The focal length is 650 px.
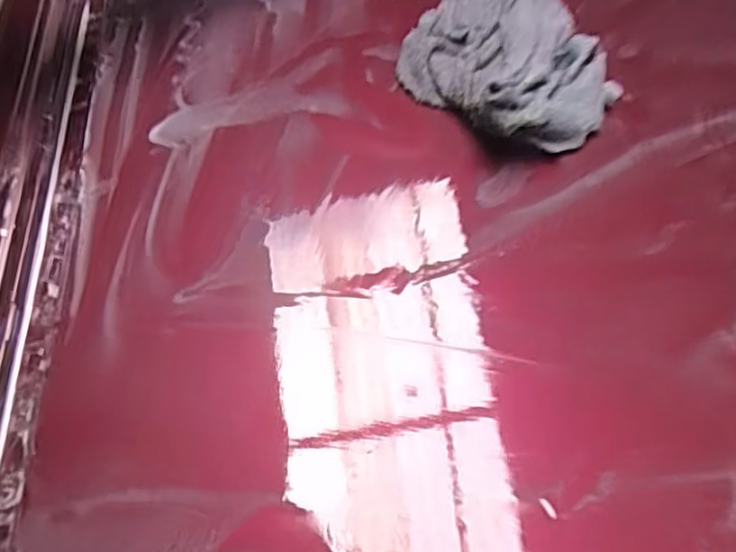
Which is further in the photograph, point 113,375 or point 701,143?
point 701,143

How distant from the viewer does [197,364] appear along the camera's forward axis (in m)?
0.282

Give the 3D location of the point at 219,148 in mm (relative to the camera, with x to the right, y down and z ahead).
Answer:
(-77, -66, 336)

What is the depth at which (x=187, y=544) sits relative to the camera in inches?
9.71

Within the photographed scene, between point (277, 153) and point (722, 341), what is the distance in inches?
8.72

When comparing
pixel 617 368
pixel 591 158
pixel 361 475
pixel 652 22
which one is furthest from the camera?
pixel 652 22

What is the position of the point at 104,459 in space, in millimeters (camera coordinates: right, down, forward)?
(-109, 76, 262)

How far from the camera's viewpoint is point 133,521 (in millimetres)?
250

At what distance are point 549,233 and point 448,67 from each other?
103 millimetres

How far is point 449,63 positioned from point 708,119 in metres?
0.131

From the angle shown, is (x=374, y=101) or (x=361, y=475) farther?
(x=374, y=101)

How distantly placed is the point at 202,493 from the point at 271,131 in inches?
7.21

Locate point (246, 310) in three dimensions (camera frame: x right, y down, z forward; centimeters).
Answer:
(-5.5, 1.5, 29.3)

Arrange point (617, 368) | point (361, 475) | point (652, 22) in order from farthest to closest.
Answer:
point (652, 22) → point (617, 368) → point (361, 475)

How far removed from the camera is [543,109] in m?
0.310

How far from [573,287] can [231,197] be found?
0.164 m

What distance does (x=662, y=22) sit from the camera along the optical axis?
1.221 ft

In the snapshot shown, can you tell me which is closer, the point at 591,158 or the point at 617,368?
the point at 617,368

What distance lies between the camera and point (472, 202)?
316 millimetres

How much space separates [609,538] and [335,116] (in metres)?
0.232

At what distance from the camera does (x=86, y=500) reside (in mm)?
255

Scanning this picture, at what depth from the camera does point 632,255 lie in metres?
0.294

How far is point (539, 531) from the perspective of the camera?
0.247 meters
